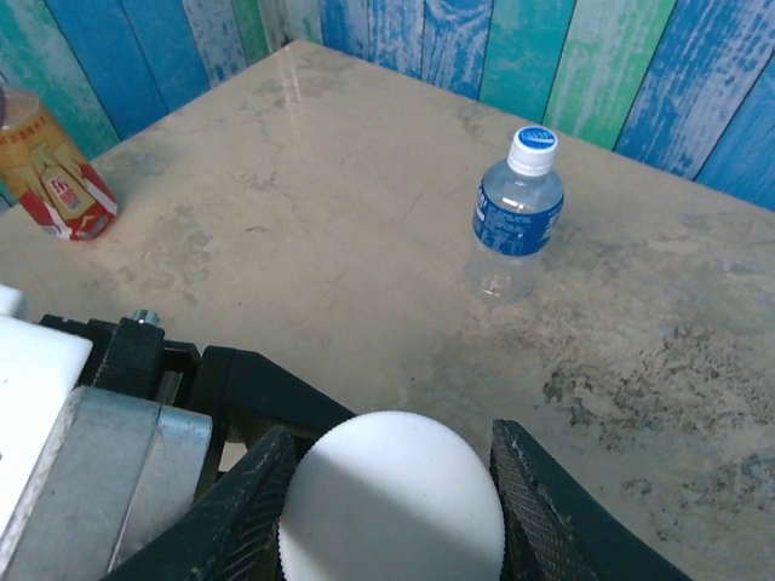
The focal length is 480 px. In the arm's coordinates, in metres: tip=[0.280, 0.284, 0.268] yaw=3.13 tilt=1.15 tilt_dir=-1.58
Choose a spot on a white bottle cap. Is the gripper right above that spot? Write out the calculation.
White bottle cap: at (390, 502)
Spot straight below the gripper: (394, 449)
Gap right in the picture ≈ -0.001 m
Gap up in the picture ≈ -0.012 m
Picture right, in the arm's axes = (cos(yaw), sin(yaw)) = (cos(3.13), sin(3.13)) = (-1.000, 0.012)
Picture up, in the arm's axes = (-sin(yaw), cos(yaw)) = (-0.012, -1.000)
Move = gap right * picture right + gap up * picture up = -0.001 * (-1.000, 0.012) + (-0.012) * (-0.012, -1.000) = (0.001, 0.012) m
New position = tip + move = (0.280, 0.284) + (0.001, 0.012) = (0.281, 0.296) m
Distance to move = sqrt(0.001^2 + 0.012^2) = 0.012 m
Lined up (within 0.02 m)? 0.012 < 0.02, so yes
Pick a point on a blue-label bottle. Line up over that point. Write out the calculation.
Blue-label bottle: at (517, 216)
Spot straight below the gripper: (394, 449)
Gap right in the picture ≈ 0.085 m
Gap up in the picture ≈ 0.217 m
Picture right, in the arm's axes = (cos(yaw), sin(yaw)) = (cos(3.13), sin(3.13)) = (-1.000, 0.012)
Picture up, in the arm's axes = (-sin(yaw), cos(yaw)) = (-0.012, -1.000)
Move = gap right * picture right + gap up * picture up = 0.085 * (-1.000, 0.012) + 0.217 * (-0.012, -1.000) = (-0.088, -0.216) m
New position = tip + move = (0.280, 0.284) + (-0.088, -0.216) = (0.192, 0.068) m
Distance to move = sqrt((-0.088)^2 + (-0.216)^2) = 0.233 m
Lined up to begin with (within 0.02 m)? 0.233 >= 0.02, so no
